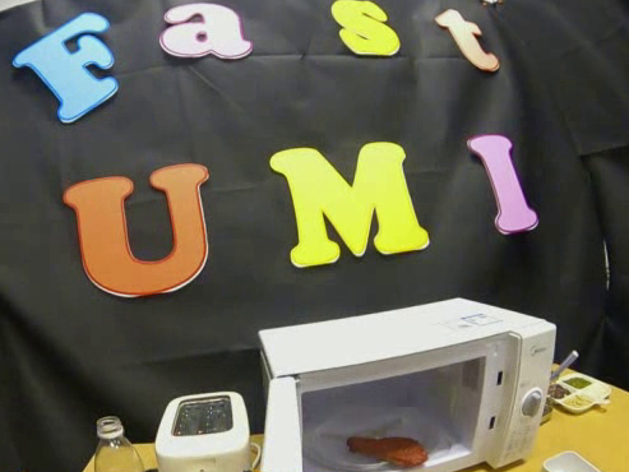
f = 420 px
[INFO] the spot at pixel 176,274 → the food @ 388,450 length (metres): 0.548
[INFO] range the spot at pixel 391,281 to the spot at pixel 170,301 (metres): 0.497
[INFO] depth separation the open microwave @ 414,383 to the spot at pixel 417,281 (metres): 0.275
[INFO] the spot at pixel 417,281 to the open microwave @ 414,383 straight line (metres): 0.326
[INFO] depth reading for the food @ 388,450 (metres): 0.517
